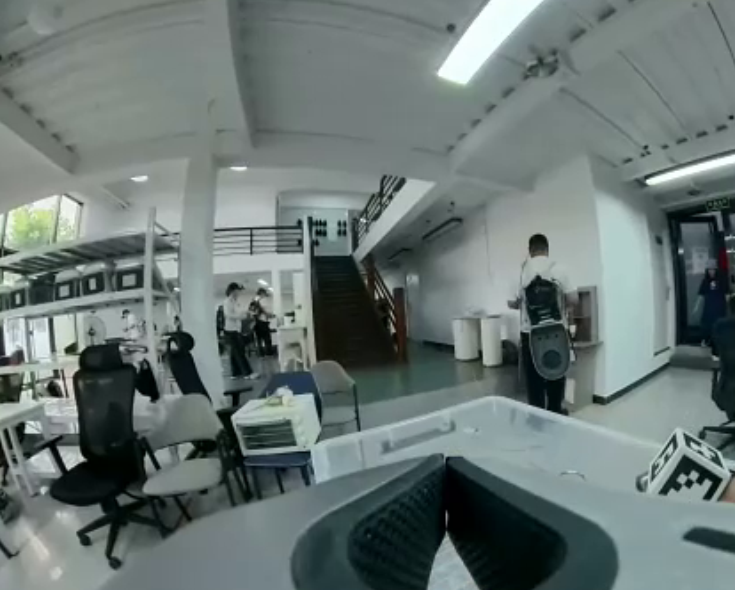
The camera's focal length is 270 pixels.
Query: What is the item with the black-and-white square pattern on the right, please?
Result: It is a cube with black-and-white marker patterns on its faces.
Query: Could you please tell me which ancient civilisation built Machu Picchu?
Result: Machu Picchu was built by the Inca.
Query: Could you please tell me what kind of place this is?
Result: A large indoor workspace
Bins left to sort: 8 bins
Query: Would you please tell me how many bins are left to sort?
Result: There are 8 bins left to sort.
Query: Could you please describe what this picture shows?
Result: A gripper's dark jaws are in the foreground by a pale plastic bin, with office chairs, shelving, a staircase and several people in a large white room behind.
Query: Camera distance of the container located at <402, 445>? Answer in metres. Just the number.
Result: 0.49
